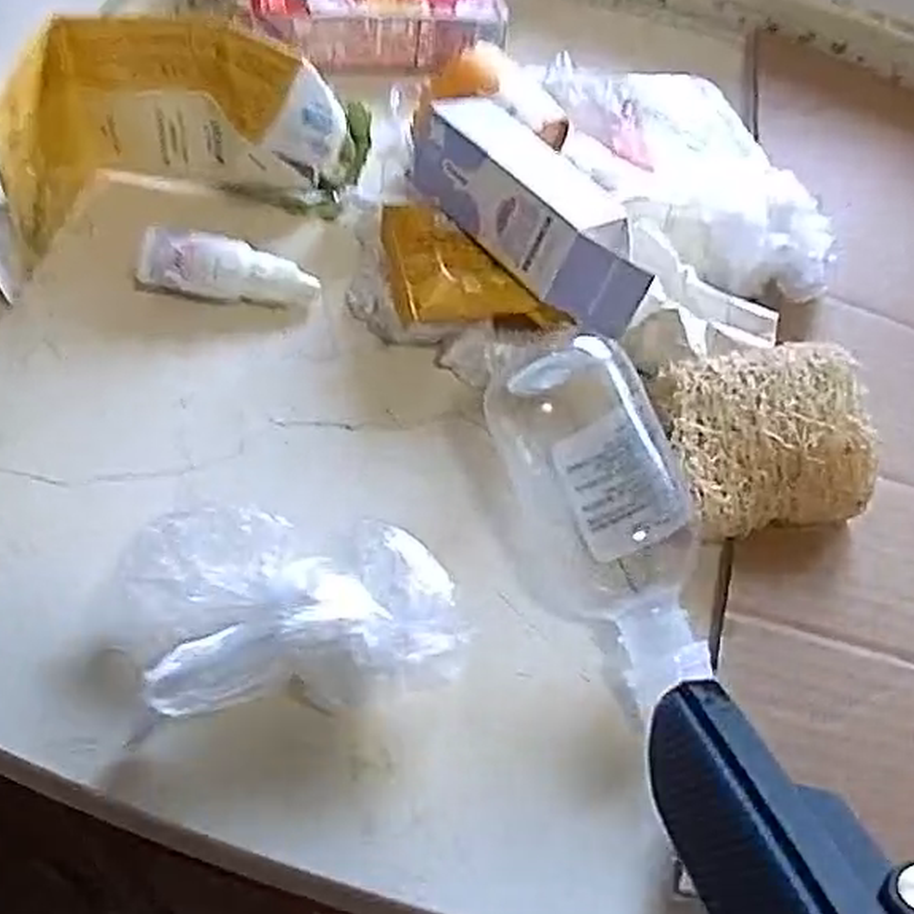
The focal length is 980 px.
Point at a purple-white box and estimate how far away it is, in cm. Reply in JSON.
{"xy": [534, 207], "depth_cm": 34.3}
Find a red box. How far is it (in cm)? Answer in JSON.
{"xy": [375, 16], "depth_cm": 48.8}
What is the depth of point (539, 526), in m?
0.340
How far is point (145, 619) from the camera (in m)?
0.316
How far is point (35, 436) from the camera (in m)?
0.361
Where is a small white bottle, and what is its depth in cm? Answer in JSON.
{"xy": [226, 271], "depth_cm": 38.8}
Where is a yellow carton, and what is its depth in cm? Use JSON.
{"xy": [115, 112], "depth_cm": 41.2}
